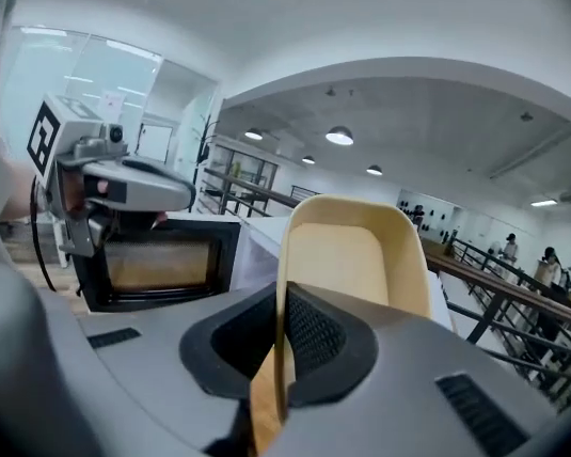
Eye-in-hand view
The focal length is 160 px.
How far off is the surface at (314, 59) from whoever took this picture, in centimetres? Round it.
roughly 94 centimetres

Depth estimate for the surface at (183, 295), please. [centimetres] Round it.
roughly 34 centimetres

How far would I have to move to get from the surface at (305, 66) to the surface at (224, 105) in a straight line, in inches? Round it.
roughly 66 inches

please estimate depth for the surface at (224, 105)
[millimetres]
roughly 2064 millimetres

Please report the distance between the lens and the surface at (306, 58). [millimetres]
roughly 980 millimetres

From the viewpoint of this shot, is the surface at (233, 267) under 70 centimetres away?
yes

